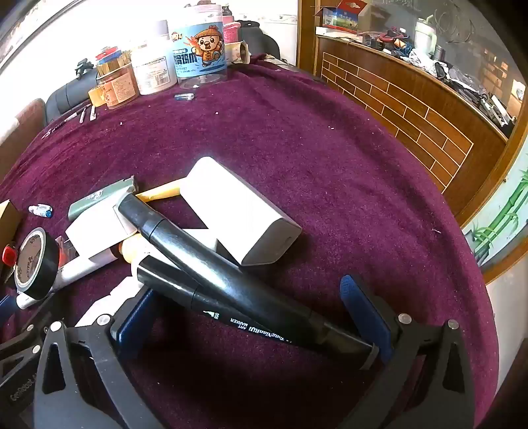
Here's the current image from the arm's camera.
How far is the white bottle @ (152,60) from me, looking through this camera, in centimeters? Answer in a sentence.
In this image, the depth of the white bottle @ (152,60) is roughly 25.6 cm.

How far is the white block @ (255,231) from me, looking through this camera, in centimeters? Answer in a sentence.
In this image, the depth of the white block @ (255,231) is roughly 8.1 cm.

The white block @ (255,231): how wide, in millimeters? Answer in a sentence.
To grasp the white block @ (255,231), the gripper must open about 27 mm.

